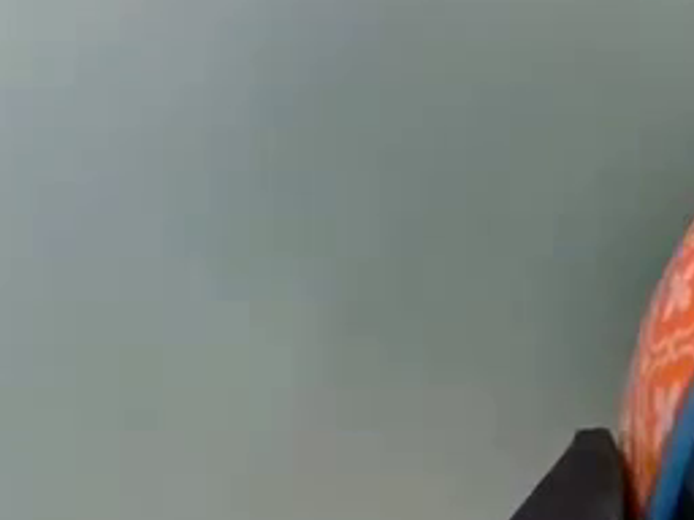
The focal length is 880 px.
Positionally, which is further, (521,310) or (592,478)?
(521,310)

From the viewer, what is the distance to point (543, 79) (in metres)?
0.145

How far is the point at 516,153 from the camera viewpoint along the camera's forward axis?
148 mm

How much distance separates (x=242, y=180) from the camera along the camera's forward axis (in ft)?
0.467

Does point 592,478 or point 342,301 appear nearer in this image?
point 592,478

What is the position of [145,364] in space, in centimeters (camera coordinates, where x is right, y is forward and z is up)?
(-3.0, 14.8, -1.7)

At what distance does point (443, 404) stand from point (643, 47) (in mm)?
72

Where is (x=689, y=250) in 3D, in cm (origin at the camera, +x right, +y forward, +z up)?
(4.1, 10.1, 0.1)

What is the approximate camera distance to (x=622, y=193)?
0.153 metres

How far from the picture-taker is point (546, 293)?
156 mm

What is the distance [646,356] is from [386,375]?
2.53 inches

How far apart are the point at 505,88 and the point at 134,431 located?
8.2 cm

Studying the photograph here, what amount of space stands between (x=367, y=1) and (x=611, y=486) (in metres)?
0.086

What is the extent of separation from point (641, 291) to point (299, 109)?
0.070m

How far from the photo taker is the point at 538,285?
15.5 cm

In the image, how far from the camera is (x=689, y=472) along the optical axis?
8.3 centimetres

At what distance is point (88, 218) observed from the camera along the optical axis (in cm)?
14.1

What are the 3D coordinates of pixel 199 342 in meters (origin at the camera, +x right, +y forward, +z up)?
(-0.022, 0.148, -0.013)

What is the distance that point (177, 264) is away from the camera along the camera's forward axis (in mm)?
144

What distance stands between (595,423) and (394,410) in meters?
0.041
